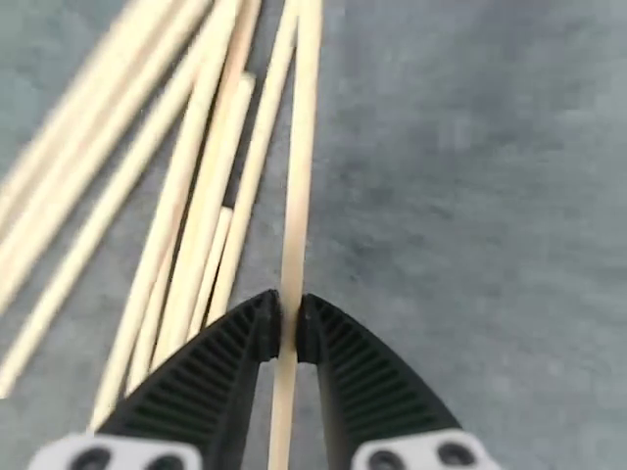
point (436, 192) depth (from camera) ... 17.6 cm.
point (596, 56) observed depth ... 17.6 cm.
3D dist point (499, 121) to point (163, 294) ... 14.4 cm.
point (458, 18) vs point (148, 402) depth delta ... 7.9 cm.
point (499, 121) depth (from camera) ... 17.4 cm.
point (330, 194) distance to camera ... 16.9 cm.
